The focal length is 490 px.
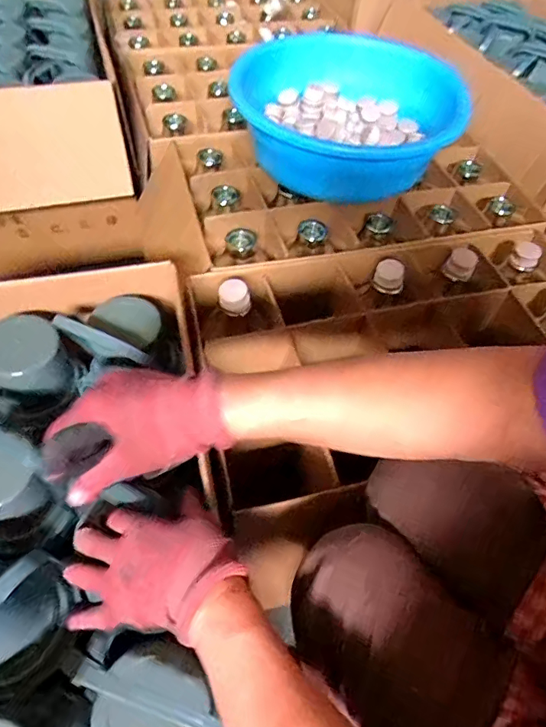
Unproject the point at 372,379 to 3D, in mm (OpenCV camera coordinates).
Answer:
(68, 11, 341)

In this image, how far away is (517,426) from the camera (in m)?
0.313

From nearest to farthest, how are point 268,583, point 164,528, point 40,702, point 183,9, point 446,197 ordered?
point 164,528 → point 40,702 → point 268,583 → point 446,197 → point 183,9

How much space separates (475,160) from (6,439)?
34.71 inches

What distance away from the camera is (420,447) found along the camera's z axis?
34.5 cm

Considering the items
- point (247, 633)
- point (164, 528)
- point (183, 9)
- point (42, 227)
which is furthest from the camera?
point (183, 9)

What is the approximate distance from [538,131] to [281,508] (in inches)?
36.04

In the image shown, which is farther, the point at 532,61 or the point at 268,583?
the point at 532,61

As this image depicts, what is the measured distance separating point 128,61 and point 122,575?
1076mm

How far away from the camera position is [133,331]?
59.5 centimetres

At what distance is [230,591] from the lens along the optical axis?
0.362 meters

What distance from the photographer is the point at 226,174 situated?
87.7cm

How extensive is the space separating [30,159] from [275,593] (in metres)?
0.816

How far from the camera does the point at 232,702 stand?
1.055 feet

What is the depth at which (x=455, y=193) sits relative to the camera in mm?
847

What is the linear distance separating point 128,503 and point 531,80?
3.734 feet

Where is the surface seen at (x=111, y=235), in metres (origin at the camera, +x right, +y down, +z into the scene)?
(-0.366, -0.290, 1.118)

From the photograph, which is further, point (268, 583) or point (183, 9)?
point (183, 9)

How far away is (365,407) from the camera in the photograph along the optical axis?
1.107 feet

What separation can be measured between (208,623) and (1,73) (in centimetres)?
104.0

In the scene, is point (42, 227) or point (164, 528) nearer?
point (164, 528)

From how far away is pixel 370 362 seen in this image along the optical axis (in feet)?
1.145

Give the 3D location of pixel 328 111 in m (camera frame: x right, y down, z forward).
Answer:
(0.098, -0.446, 0.873)
